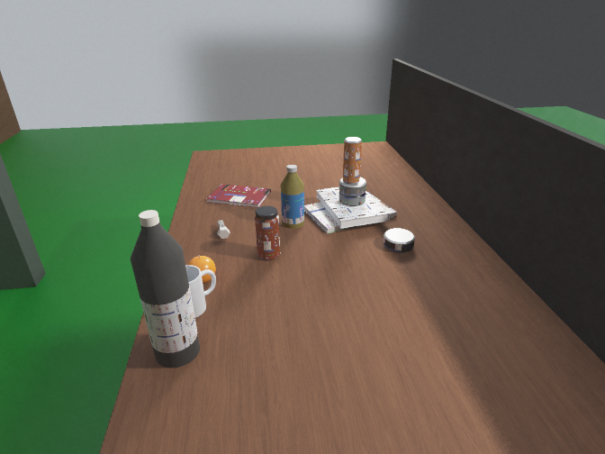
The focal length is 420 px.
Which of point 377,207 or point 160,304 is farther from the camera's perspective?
point 377,207

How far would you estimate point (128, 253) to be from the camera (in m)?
2.687

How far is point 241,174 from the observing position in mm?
1670

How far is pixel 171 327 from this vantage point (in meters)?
0.760

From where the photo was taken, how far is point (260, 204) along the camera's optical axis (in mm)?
1428

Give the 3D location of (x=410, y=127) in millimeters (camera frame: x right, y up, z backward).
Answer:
(438, 406, -1704)

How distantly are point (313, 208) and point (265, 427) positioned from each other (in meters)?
0.777

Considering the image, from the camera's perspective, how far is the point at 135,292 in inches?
91.98

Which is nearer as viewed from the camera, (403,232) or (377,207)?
(403,232)

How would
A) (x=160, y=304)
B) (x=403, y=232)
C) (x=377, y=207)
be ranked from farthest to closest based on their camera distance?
(x=377, y=207) > (x=403, y=232) > (x=160, y=304)

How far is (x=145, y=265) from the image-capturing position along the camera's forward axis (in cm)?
69.4

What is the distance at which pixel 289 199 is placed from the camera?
1.233m

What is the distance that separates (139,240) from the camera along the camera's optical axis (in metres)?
0.700

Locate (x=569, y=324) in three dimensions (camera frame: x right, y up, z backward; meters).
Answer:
(0.568, -0.208, -0.890)

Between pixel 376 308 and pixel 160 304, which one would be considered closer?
pixel 160 304

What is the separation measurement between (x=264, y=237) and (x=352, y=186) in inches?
13.71

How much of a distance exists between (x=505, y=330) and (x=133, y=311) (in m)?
1.871

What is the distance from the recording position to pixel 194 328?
80.7cm

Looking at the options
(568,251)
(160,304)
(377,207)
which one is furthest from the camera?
(377,207)

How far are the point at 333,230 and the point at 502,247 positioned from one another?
1.524ft

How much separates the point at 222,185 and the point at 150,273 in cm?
87.9

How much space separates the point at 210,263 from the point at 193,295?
0.133m

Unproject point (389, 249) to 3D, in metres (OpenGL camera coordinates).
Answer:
(0.240, -0.063, -1.159)
